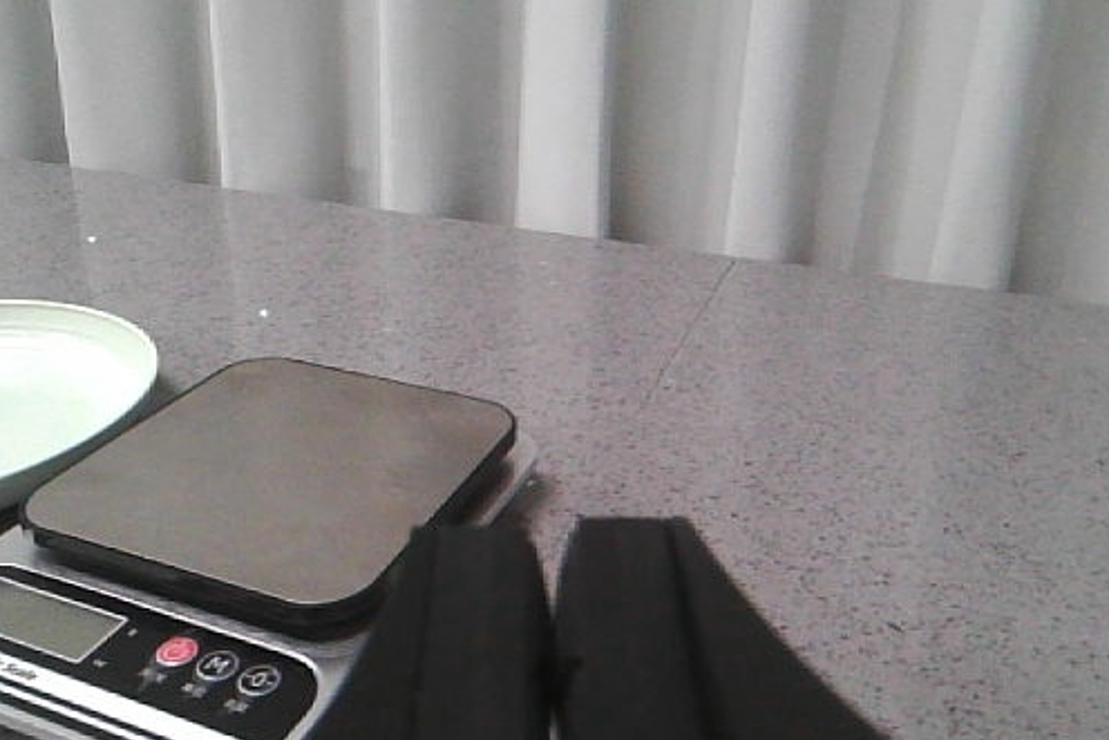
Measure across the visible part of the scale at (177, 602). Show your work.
True span ≈ 19.2 cm
Edges: (32, 735), (452, 394)
Span in the image = √((452 − 32)² + (735 − 394)²) = 541 px
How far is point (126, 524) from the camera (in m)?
0.367
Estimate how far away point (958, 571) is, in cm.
41.5
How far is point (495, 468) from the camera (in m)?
0.426
